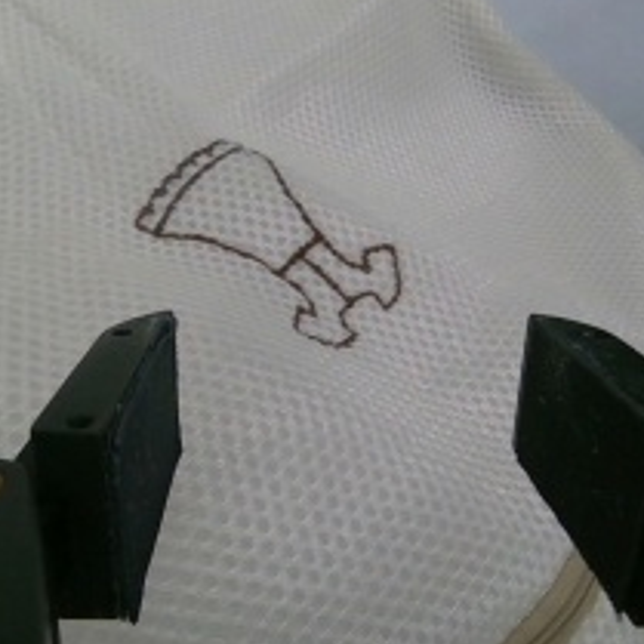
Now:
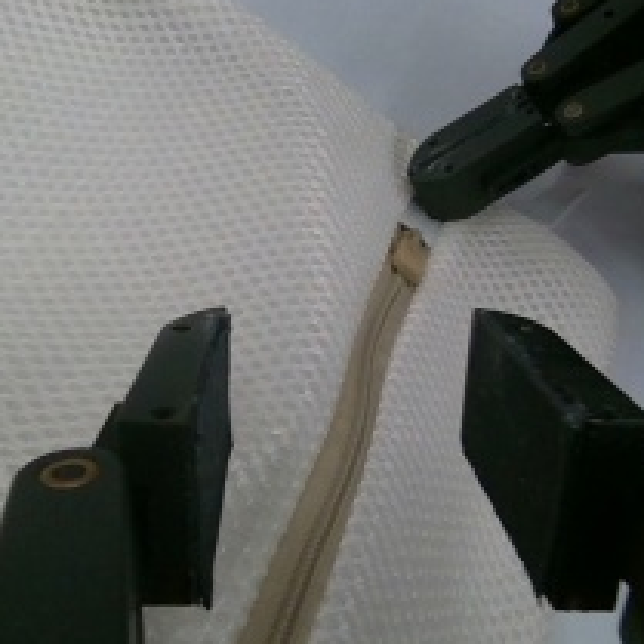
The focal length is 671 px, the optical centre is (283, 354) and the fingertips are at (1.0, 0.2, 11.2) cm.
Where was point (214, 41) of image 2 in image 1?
[573, 126]
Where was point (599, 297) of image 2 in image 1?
out of view
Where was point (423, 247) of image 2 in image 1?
out of view
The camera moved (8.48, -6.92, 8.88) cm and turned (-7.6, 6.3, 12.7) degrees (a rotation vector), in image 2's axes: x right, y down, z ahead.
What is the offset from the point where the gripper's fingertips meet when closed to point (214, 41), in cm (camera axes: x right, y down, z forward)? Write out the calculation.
Match in image 1: (573, 126)
Lens distortion: small
With the camera's turn undone = (573, 126) rotated by (7.6, -6.3, -12.7) degrees = (437, -20)
Shift in x = 437 − 214 = 223 px
Pixels from centre = 437 − 283 = 154 px
Depth = (focal length × move right − pixels from centre × move ahead) / shift = (671 × 8.48 − 154 × 8.88) / 223 = (5690.08 − 1367.52) / 223 = 4322.56 / 223 = 19.4 cm
Right of the camera = (x − centre x) × depth / focal length = (214 − 283) × 19.4 / 671 = -2.0 cm
Down from the camera = (y − centre y) × depth / focal length = (41 − 354) × 19.4 / 671 = -9.0 cm
From the fingertips = (right, down, depth) − fingertips = (-2.0, -9.0, 19.4) − (1.0, 0.2, 11.2) = (-3.0, -9.2, 8.2) cm
Between the fingers? no
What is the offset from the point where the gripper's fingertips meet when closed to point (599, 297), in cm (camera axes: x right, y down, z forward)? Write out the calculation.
Match in image 1: out of view, so can't triangulate
Depth by eye ≈ 21.1 cm
Right of the camera = (x − centre x) × depth / focal length = (599 − 283) × 21.1 / 671 = 9.9 cm
Down from the camera = (y − centre y) × depth / focal length = (297 − 354) × 21.1 / 671 = -1.8 cm
From the fingertips = (right, down, depth) − fingertips = (9.9, -1.8, 21.1) − (1.0, 0.2, 11.2) = (8.9, -2.0, 9.9) cm
Between the fingers? no
